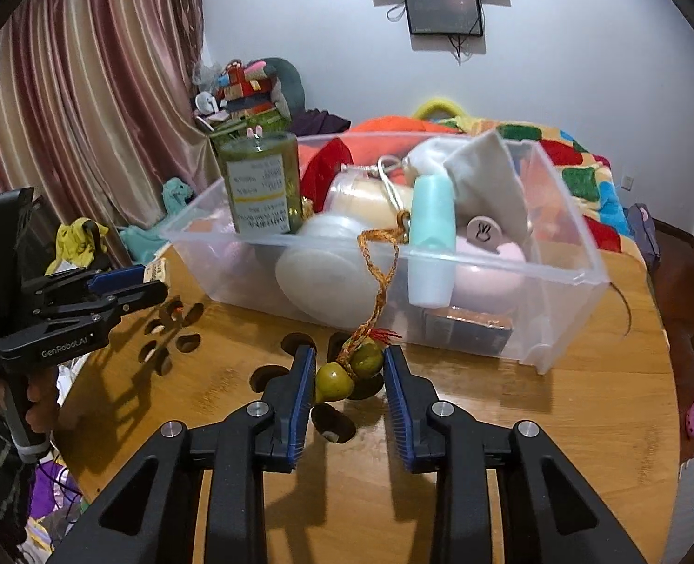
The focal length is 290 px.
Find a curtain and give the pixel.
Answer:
(86, 105)

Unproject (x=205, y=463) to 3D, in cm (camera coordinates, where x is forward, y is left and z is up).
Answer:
(6.1, 3.9, -5.0)

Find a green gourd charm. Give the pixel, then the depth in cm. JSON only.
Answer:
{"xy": [349, 371], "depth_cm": 11.9}

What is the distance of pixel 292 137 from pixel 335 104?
72.10 inches

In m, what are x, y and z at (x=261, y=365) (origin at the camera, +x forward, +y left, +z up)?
(0.173, 0.055, -0.053)

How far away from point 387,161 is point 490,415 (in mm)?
166

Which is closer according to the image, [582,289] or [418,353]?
[582,289]

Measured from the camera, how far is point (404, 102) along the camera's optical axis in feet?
4.793

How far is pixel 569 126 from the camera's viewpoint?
3.626 ft

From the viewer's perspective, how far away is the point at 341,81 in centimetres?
148.3

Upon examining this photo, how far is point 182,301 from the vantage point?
0.232 m

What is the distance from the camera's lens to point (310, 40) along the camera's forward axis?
132.1 cm

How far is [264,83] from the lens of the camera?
1.443 m

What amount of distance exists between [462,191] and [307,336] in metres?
0.130

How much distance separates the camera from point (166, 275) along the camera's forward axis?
0.191 metres

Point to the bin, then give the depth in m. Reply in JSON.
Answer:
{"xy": [556, 273], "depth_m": 0.090}

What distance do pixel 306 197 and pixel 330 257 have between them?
76mm

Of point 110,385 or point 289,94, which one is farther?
point 289,94

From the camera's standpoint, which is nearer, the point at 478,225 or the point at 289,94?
the point at 478,225

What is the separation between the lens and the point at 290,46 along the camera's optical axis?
1.384 meters
